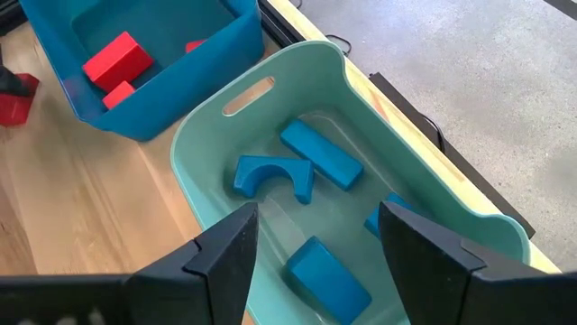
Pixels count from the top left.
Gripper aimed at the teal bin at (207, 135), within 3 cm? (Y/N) N.
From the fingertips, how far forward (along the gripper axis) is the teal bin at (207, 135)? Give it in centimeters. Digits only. 12.8
